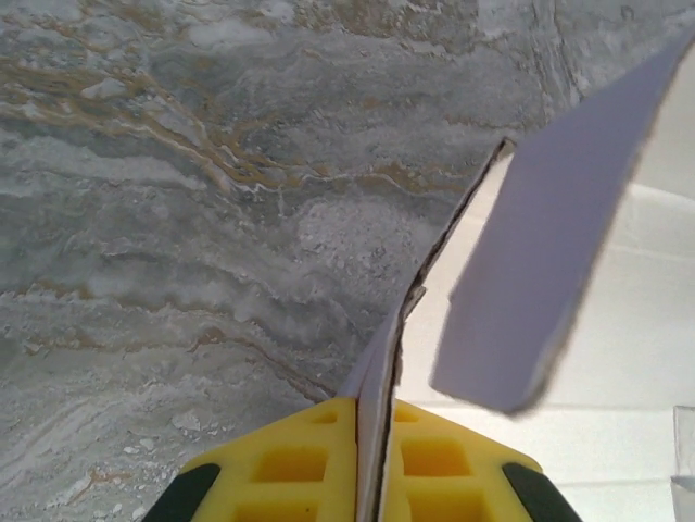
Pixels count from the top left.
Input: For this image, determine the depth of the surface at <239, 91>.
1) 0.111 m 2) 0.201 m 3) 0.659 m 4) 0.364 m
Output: 2) 0.201 m
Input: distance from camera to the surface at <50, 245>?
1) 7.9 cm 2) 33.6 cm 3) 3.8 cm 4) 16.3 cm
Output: 4) 16.3 cm
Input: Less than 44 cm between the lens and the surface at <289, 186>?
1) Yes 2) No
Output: 1) Yes
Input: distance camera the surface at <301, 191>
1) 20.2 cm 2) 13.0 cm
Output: 1) 20.2 cm
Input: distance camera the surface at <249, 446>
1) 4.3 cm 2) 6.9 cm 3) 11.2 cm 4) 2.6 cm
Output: 2) 6.9 cm
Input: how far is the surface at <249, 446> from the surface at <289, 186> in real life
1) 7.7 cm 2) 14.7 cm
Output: 2) 14.7 cm
